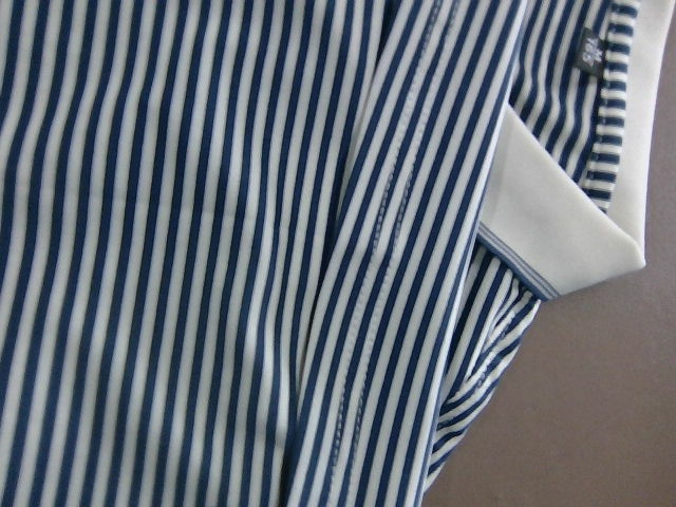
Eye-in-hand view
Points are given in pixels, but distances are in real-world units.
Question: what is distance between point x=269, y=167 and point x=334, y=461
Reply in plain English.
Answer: The estimated distance from point x=334, y=461 to point x=269, y=167 is 0.095 meters.

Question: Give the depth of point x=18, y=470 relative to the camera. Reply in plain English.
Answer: Point x=18, y=470 is at a depth of 0.134 meters.

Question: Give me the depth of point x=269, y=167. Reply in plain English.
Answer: Measured from the camera, point x=269, y=167 is 0.152 meters away.

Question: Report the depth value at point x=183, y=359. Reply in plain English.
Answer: In this image, the depth of point x=183, y=359 is roughly 0.146 meters.

